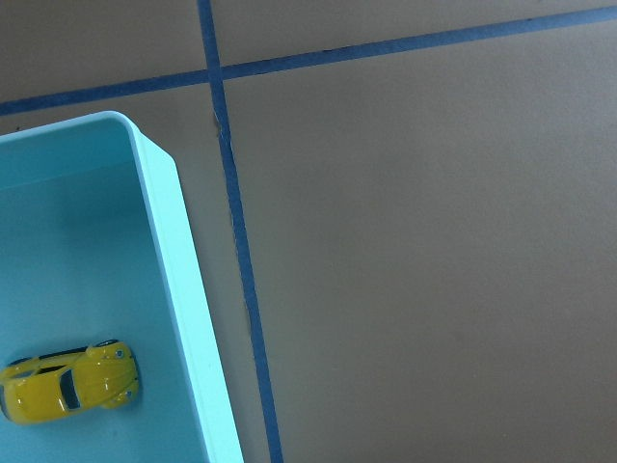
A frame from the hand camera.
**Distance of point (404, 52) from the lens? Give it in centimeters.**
About 35.2 cm

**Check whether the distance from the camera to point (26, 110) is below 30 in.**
Yes

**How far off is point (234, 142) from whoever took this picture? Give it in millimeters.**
About 354 mm

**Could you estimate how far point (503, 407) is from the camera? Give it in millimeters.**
About 365 mm

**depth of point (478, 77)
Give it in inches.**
About 13.9 in

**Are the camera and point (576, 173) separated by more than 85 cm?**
No

